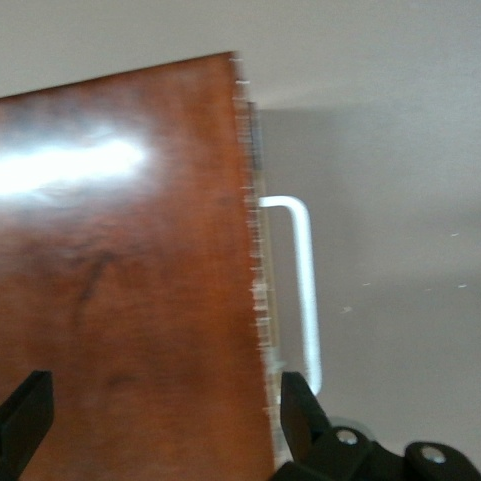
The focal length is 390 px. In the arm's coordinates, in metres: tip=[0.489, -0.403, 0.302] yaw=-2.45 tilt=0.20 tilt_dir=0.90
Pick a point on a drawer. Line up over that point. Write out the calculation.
Drawer: at (260, 291)
Going straight down, the gripper lands at: (204, 319)
Gap right in the picture ~ 0.036 m
Gap up in the picture ~ 0.020 m
Picture right, in the arm's axes = (cos(yaw), sin(yaw)) = (cos(-2.45), sin(-2.45)) = (-0.770, -0.638)
Picture up, in the arm's axes = (-sin(yaw), cos(yaw)) = (0.638, -0.770)
Move = gap right * picture right + gap up * picture up = 0.036 * (-0.770, -0.638) + 0.020 * (0.638, -0.770) = (-0.015, -0.038) m
Goal = tip + move = (0.489, -0.403) + (-0.015, -0.038) = (0.474, -0.441) m
Length of the move = sqrt((-0.015)**2 + (-0.038)**2) = 0.041 m
Lined up to begin with (within 0.02 m)? 0.041 >= 0.02, so no
